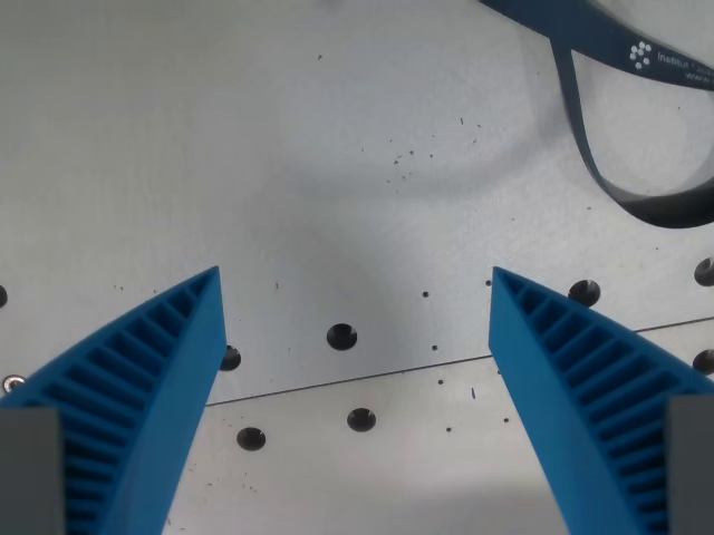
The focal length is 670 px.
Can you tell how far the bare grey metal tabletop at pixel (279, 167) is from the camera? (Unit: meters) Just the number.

0.349

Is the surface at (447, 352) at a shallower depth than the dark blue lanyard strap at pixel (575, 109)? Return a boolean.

false

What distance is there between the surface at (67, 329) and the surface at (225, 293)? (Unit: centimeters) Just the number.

9.4

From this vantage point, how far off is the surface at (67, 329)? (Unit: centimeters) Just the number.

38.7

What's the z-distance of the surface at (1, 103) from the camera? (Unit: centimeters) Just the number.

33.1

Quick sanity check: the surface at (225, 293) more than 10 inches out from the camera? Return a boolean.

true

